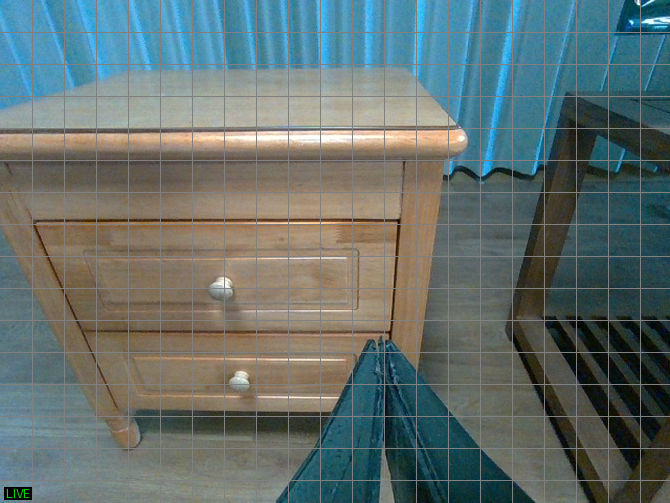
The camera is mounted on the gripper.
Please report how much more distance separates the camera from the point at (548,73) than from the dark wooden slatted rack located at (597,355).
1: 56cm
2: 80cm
1
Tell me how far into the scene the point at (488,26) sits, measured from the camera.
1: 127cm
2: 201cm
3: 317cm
1
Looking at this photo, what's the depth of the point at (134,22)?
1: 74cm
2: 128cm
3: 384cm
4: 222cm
2
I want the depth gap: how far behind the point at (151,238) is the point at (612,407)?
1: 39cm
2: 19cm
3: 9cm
2
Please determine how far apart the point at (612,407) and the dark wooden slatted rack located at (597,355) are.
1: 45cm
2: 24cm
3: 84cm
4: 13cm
4
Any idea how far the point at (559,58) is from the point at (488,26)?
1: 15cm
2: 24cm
2
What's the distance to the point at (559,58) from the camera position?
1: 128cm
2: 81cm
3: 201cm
1
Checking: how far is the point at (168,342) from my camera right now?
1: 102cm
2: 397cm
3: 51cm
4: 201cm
3
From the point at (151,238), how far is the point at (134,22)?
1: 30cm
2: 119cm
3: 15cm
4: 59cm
2
